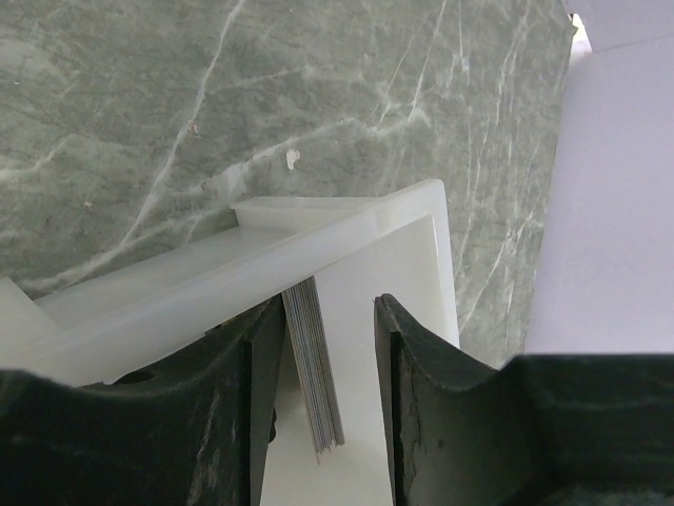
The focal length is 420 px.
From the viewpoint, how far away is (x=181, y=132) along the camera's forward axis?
15.6 centimetres

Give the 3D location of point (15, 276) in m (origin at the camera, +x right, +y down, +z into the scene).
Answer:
(-0.100, 0.008, 0.124)

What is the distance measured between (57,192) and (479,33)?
0.969 ft

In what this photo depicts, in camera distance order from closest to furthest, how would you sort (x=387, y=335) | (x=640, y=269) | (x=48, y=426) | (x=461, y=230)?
(x=48, y=426)
(x=387, y=335)
(x=461, y=230)
(x=640, y=269)

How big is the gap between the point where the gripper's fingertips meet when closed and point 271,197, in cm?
5.5

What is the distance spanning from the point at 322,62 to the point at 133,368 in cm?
16.6

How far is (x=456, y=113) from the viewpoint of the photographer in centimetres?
29.2

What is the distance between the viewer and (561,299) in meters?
0.472

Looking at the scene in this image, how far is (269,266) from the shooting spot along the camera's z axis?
0.350 feet

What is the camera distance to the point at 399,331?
4.00 inches

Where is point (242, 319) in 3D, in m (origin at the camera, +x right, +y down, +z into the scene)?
(-0.028, 0.019, 0.115)

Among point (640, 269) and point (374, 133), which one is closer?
point (374, 133)

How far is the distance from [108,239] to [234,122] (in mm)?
67

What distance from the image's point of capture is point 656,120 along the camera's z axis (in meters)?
0.439

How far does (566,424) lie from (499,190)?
1.145 feet

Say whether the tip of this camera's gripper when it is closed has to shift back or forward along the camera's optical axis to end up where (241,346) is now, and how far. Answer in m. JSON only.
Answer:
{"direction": "back", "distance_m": 0.054}

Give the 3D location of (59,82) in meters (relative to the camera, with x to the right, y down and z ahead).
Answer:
(-0.089, -0.052, 0.127)

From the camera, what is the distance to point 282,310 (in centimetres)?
14.3

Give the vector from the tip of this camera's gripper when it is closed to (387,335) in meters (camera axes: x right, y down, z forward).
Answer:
(0.014, 0.005, -0.045)

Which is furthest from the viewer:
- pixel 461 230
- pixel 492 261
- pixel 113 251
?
pixel 492 261

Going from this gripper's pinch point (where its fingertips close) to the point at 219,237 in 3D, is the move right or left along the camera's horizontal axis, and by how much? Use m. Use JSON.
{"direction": "left", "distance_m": 0.046}

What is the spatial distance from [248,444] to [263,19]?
0.541 ft

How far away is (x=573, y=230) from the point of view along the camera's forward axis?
47.6 cm

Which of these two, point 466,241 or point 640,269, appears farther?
point 640,269

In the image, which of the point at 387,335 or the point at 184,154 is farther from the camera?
the point at 184,154

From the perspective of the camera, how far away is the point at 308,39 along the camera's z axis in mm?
194

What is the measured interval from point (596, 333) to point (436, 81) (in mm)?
338
